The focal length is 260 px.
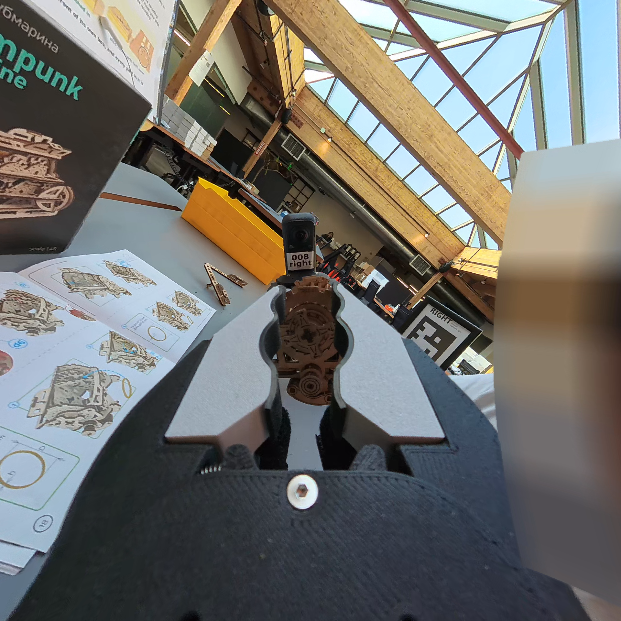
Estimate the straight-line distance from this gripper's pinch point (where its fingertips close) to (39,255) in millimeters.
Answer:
270

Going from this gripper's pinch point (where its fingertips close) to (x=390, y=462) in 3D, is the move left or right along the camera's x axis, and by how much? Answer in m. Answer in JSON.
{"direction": "right", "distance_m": 0.020}

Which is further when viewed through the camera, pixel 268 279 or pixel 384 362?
pixel 268 279

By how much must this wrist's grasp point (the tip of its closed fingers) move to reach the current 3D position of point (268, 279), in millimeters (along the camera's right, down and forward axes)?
(-107, -66, 519)

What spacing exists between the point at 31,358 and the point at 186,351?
127 millimetres

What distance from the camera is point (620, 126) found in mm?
3604

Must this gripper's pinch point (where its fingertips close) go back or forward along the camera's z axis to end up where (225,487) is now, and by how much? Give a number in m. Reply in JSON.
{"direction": "back", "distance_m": 0.102}

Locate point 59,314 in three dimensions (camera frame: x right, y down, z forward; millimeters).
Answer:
(-189, 3, 196)

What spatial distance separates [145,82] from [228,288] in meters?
0.328

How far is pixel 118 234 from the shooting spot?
14.50 inches

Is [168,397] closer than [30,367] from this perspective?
Yes

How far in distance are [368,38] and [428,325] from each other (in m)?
4.690

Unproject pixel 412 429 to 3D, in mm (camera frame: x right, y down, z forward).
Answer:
(25, 30, 65)

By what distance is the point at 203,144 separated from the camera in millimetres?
2978

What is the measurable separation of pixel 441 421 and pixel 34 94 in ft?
0.896

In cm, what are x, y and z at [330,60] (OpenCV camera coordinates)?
(27.9, -356.5, 371.7)

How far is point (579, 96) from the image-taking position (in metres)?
3.933

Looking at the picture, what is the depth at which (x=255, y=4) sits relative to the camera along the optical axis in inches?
163.28

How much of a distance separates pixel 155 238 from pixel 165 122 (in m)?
3.033

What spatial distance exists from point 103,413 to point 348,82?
5039 mm

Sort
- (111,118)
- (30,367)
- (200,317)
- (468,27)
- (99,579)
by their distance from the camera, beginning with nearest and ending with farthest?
(99,579) → (30,367) → (111,118) → (200,317) → (468,27)

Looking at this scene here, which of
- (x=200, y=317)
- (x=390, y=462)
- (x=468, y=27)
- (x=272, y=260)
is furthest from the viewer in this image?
(x=468, y=27)

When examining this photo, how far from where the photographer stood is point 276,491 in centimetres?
5.0

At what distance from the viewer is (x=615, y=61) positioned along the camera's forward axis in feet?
11.166

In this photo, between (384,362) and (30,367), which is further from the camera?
(30,367)

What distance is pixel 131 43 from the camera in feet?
1.131

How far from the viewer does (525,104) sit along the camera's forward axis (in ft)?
15.195
